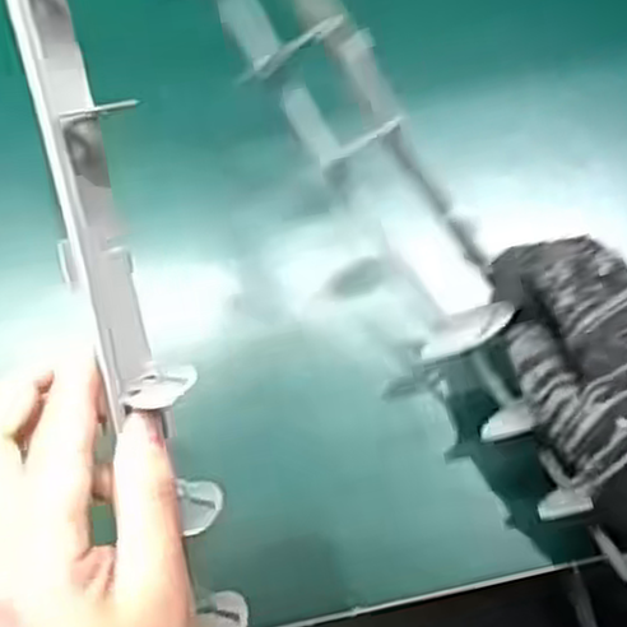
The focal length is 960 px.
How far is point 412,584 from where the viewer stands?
482mm

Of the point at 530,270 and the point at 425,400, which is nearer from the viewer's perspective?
the point at 530,270

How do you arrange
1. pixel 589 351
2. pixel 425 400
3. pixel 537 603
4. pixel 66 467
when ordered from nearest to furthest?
pixel 66 467 < pixel 589 351 < pixel 425 400 < pixel 537 603

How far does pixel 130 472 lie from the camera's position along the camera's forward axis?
1.002 ft

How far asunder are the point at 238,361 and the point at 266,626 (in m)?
0.128

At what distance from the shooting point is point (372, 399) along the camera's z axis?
49.8 cm

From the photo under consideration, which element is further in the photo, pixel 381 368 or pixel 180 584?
pixel 381 368

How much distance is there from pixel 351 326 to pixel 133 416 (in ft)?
0.685

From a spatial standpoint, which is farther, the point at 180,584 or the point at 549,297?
the point at 549,297

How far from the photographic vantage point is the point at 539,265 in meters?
0.380

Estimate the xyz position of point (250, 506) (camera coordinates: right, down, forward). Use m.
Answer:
(-0.031, 0.095, 0.492)

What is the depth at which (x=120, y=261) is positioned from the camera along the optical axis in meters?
0.329

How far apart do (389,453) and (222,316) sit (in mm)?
111

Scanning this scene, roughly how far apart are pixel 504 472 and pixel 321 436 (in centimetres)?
9.3

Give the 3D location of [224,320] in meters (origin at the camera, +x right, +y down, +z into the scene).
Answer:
(-0.046, 0.003, 0.504)

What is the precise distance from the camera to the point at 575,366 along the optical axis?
1.234ft

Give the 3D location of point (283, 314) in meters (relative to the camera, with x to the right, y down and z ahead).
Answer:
(-0.015, 0.000, 0.505)

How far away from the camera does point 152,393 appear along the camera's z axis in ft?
1.037

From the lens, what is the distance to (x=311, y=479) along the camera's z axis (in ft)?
1.627

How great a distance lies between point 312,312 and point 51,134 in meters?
0.242

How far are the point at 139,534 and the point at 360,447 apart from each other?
8.22 inches

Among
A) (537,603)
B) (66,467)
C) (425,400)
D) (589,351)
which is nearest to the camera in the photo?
(66,467)

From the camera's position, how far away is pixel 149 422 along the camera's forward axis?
1.020ft
